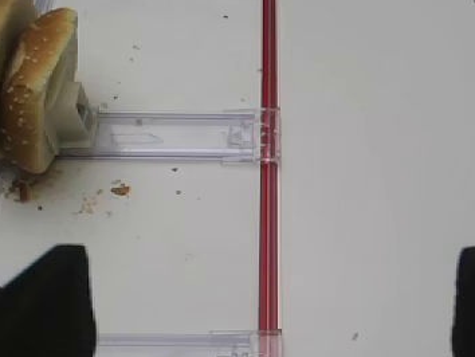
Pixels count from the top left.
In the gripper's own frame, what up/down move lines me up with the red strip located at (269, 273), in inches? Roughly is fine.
5 down
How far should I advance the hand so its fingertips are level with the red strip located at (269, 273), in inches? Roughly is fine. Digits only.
8
